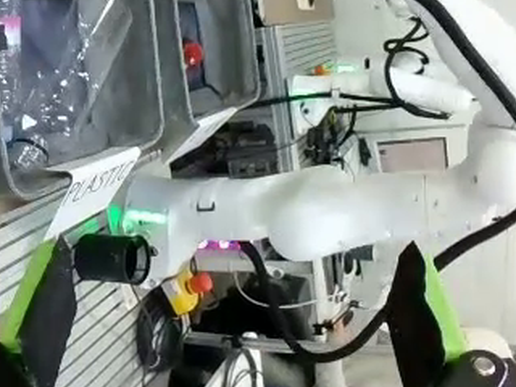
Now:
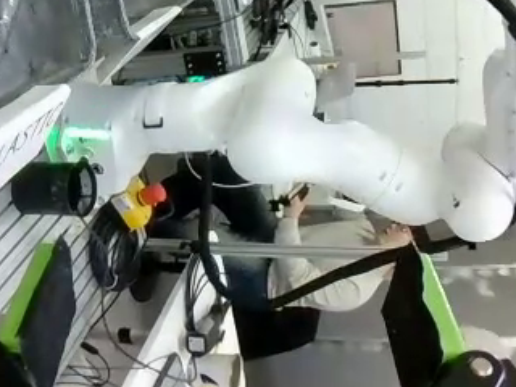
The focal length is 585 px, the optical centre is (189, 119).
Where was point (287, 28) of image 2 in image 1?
[340, 161]
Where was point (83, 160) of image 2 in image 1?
[141, 237]
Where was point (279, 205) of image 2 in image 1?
[322, 329]
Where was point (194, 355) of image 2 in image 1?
out of view
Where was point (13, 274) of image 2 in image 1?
hidden
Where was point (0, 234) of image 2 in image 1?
hidden
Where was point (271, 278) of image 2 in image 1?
out of view
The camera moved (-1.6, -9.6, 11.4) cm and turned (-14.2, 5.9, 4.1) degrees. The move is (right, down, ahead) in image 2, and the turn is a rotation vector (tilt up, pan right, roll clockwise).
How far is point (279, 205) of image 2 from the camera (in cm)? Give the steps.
Same point in image 1: (322, 329)
Lens distortion: too large to triangulate
Depth by eye ~ 219.8 cm
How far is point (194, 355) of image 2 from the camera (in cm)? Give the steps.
Same point in image 1: out of view, so can't triangulate
Depth by eye ~ 114.3 cm
